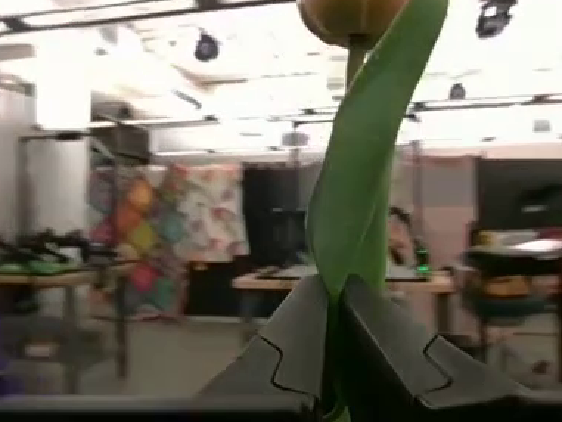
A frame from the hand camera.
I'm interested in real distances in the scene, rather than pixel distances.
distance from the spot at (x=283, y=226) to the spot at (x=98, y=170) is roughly 2.43 m
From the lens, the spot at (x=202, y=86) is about 5.69 m away.
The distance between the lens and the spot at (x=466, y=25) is 4.57 m.
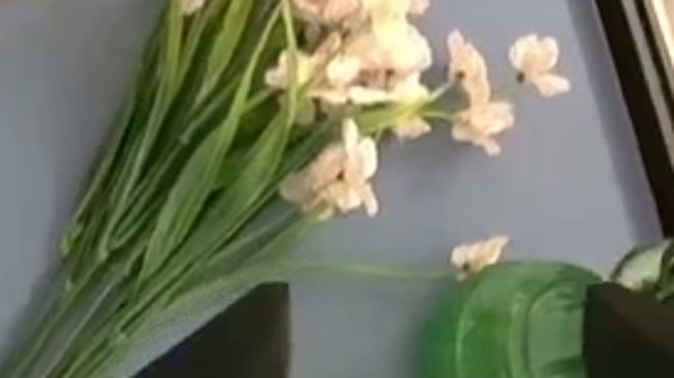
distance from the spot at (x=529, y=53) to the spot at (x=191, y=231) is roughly 0.16 m
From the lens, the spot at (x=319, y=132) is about 0.31 m away.
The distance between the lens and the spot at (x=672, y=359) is 0.08 m.
